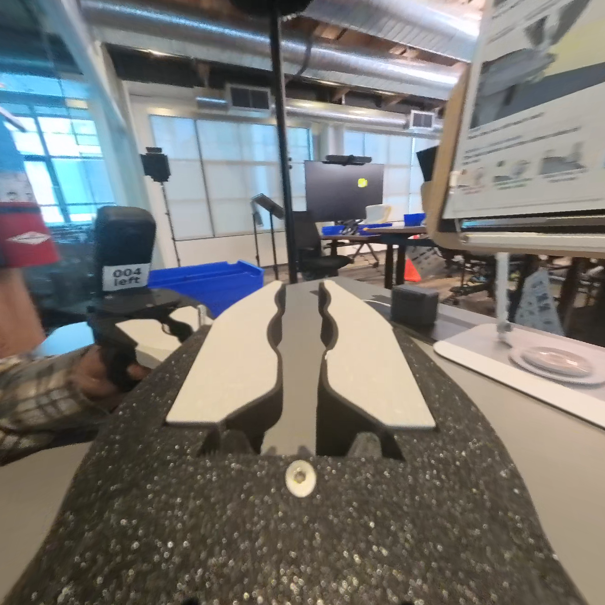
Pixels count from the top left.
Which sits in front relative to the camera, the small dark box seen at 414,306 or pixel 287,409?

pixel 287,409

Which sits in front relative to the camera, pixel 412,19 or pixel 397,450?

pixel 397,450

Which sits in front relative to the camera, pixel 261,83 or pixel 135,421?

pixel 135,421

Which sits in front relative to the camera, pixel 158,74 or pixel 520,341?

pixel 520,341

